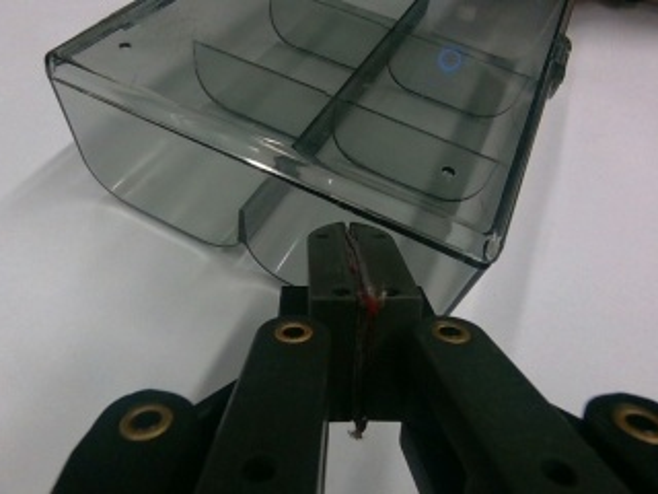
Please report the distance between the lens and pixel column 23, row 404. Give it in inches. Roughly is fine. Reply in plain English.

The z-distance from the camera to pixel column 23, row 404 is 4 in.

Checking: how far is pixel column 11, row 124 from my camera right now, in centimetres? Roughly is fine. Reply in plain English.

Pixel column 11, row 124 is at a depth of 16 cm.

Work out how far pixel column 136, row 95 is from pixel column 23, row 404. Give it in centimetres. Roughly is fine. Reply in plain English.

As the crow flies, pixel column 136, row 95 to pixel column 23, row 404 is 8 cm.

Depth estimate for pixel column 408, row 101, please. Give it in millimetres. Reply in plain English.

The distance between the lens and pixel column 408, row 101 is 201 mm.

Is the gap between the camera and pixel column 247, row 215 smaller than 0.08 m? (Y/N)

N

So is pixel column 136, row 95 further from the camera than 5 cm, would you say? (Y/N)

Y

